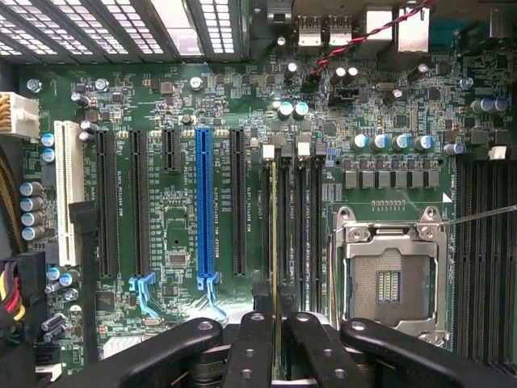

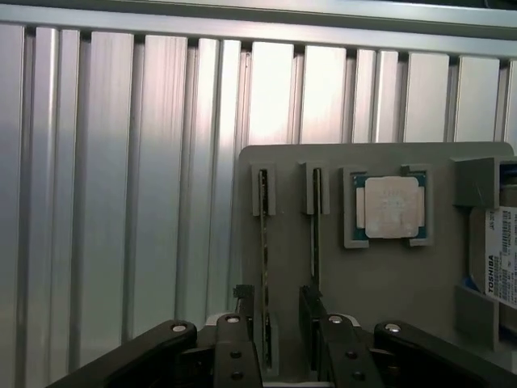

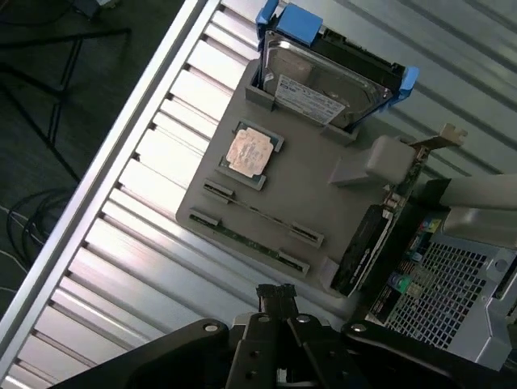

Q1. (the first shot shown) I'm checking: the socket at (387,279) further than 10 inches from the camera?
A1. No

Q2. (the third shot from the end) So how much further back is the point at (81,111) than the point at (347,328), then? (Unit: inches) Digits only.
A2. 3.8

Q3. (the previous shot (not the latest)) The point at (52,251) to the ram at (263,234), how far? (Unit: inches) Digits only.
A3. 6.3

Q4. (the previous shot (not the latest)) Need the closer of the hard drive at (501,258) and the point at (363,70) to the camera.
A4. hard drive at (501,258)

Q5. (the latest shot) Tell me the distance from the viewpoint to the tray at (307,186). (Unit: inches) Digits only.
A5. 14.2

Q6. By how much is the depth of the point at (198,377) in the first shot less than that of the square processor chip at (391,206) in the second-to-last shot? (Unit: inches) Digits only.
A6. 5.0

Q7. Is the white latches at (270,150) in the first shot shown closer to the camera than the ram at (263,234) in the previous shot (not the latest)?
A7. Yes

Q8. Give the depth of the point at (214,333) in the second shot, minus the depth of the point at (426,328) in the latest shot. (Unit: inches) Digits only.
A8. -6.1

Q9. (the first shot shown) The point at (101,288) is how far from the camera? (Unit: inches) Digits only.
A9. 8.0

